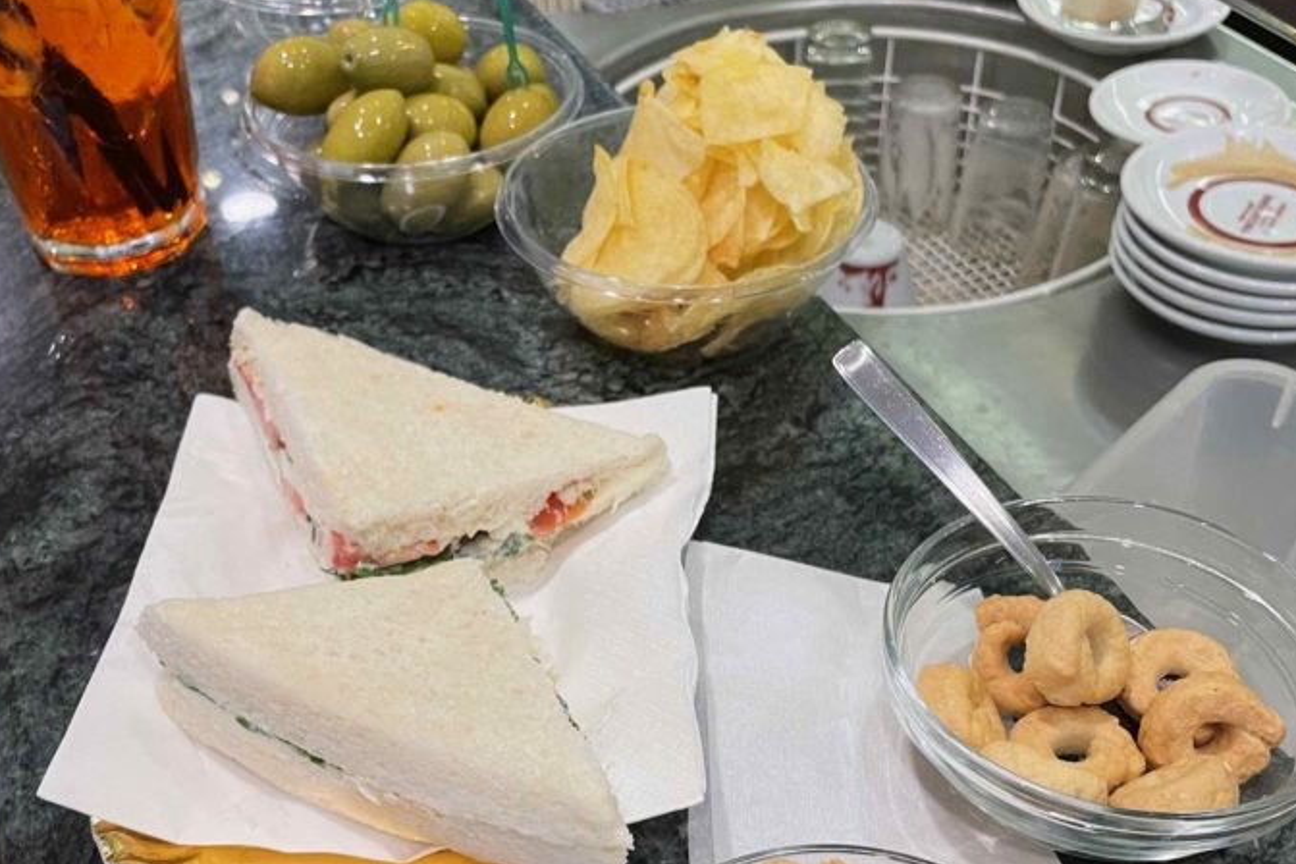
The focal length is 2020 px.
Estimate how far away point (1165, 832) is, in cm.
48.8
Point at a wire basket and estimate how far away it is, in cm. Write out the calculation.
Location: (870, 95)
Edges: (672, 24), (1102, 261)
Span in pixels = √((1102 − 672)² + (261 − 24)²) = 491 px
Physical span ≈ 23.2 cm
Distance from the camera = focal length × physical span ÷ span in pixels = 2020 × 23.2 ÷ 491 = 95.4 cm
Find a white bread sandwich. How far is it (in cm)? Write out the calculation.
Location: (400, 716)
Edges: (147, 608), (629, 834)
Span in pixels = √((629 − 147)² + (834 − 608)²) = 532 px
Physical span ≈ 13.7 cm
Distance from the camera = focal length × physical span ÷ span in pixels = 2020 × 13.7 ÷ 532 = 52.0 cm
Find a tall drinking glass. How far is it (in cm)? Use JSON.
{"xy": [76, 68], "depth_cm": 65.0}
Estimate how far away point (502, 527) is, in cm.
59.1
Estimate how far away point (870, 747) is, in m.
0.54
